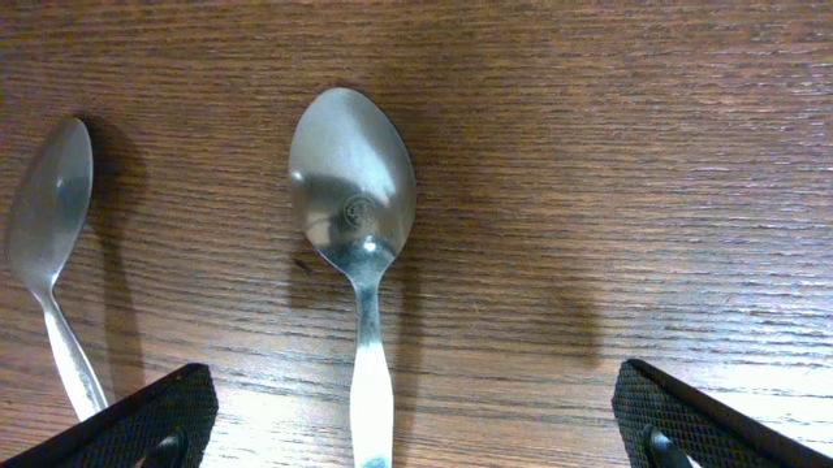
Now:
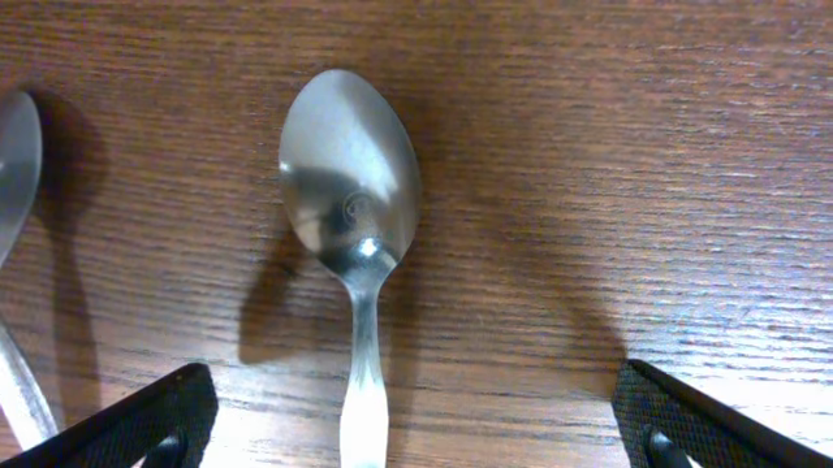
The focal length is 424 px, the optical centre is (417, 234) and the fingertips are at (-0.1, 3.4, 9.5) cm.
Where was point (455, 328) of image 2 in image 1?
[453, 317]
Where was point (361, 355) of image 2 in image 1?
[365, 342]
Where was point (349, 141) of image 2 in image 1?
[350, 151]
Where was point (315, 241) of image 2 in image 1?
[322, 240]
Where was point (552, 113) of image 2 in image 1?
[534, 118]
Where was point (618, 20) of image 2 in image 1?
[591, 31]
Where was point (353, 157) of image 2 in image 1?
[353, 165]
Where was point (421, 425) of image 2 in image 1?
[426, 408]
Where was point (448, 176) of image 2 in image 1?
[441, 178]
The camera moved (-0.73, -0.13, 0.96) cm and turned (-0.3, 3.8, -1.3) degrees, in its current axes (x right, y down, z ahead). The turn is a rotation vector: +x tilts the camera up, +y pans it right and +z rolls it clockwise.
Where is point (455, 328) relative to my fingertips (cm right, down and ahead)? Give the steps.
Same point in image 1: (453, 317)
Lens distortion: small
With the camera's turn undone = (453, 317) rotated by (0.3, -3.8, 1.3) degrees = (423, 315)
Shift in x = 423 - 455 = -32 px
Pixels from centre = 423 - 417 = 6 px
Depth = (focal length · move right - pixels from centre · move ahead) / shift = (424 · (-0.73) - 6 · 0.96) / (-32) = (-309.52 - 5.76) / (-32) = -315.28 / (-32) = 9.9 cm
Right of the camera = (x - centre x) · depth / focal length = (455 - 417) · 9.9 / 424 = 0.9 cm
Down from the camera = (y - centre y) · depth / focal length = (328 - 234) · 9.9 / 424 = 2.2 cm
From the fingertips = (right, down, depth) - fingertips = (0.9, 2.2, 9.9) - (-0.1, 3.4, 9.5) = (1.0, -1.2, 0.4) cm
Would the fingertips close on that exact spot? maybe
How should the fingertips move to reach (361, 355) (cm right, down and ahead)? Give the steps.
Same point in image 1: (365, 342)
Lens distortion: small
With the camera's turn undone = (365, 342) rotated by (0.3, -3.8, 1.3) degrees = (334, 339)
Shift in x = 334 - 361 = -27 px
Pixels from centre = 334 - 417 = -83 px
Depth = (focal length · move right - pixels from centre · move ahead) / shift = (424 · (-0.73) - (-83) · 0.96) / (-27) = (-309.52 - (-79.68)) / (-27) = -229.84 / (-27) = 8.5 cm
Right of the camera = (x - centre x) · depth / focal length = (361 - 417) · 8.5 / 424 = -1.1 cm
Down from the camera = (y - centre y) · depth / focal length = (355 - 234) · 8.5 / 424 = 2.4 cm
From the fingertips = (right, down, depth) - fingertips = (-1.1, 2.4, 8.5) - (-0.1, 3.4, 9.5) = (-1.0, -1.0, -1.0) cm
Would the fingertips close on that exact spot? maybe
